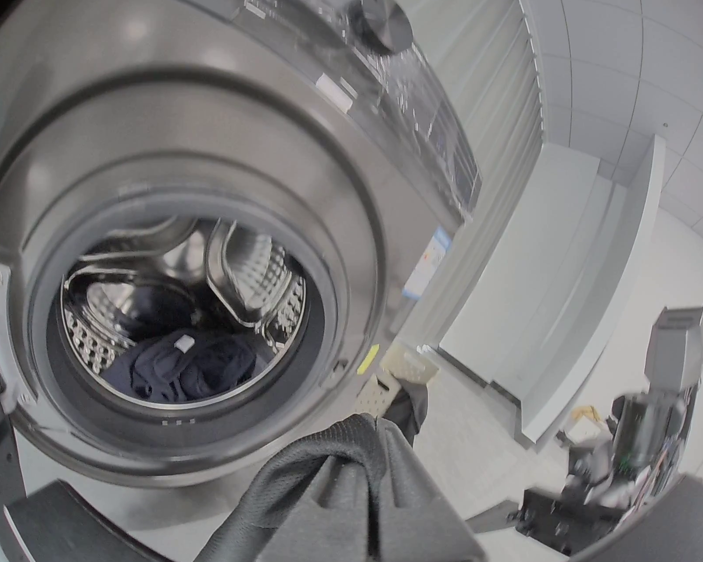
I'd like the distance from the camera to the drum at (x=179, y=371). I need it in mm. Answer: 341 mm.
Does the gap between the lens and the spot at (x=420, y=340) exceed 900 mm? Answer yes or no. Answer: Yes.
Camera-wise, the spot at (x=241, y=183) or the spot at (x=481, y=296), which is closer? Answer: The spot at (x=241, y=183).
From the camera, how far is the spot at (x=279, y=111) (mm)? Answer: 135 mm.
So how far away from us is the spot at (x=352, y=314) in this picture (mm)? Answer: 282 mm.
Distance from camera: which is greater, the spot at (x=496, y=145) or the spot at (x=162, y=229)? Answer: The spot at (x=496, y=145).
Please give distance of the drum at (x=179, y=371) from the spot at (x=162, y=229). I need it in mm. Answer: 252 mm.
